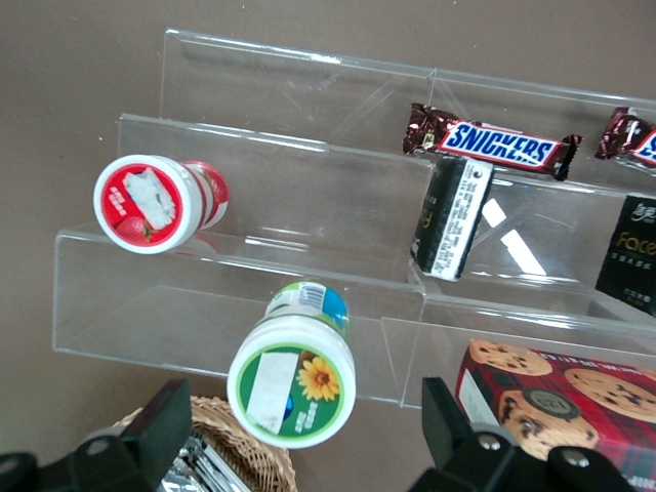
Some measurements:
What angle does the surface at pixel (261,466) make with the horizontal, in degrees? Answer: 3°.
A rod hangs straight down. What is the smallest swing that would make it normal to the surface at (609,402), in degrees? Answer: 88°.
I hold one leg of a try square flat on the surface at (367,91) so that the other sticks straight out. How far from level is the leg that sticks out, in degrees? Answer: 90°.
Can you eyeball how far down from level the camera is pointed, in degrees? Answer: 80°.
